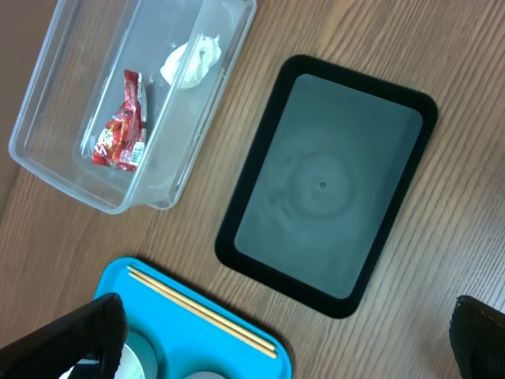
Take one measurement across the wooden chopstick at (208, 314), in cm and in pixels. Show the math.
Physical size ≈ 23.8 cm
Edge pixels: (129, 271), (276, 352)
Apparent size = √((276 − 129)² + (352 − 271)²) = 168 px
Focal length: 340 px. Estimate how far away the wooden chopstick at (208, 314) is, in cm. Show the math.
Depth = focal length × physical size ÷ apparent size = 340 × 23.8 ÷ 168 = 48.2 cm
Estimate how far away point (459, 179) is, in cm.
39.4
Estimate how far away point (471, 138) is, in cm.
39.1
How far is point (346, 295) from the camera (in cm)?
42.4
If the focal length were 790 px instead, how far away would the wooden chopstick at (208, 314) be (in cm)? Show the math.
Depth = focal length × physical size ÷ apparent size = 790 × 23.8 ÷ 168 = 111.9 cm
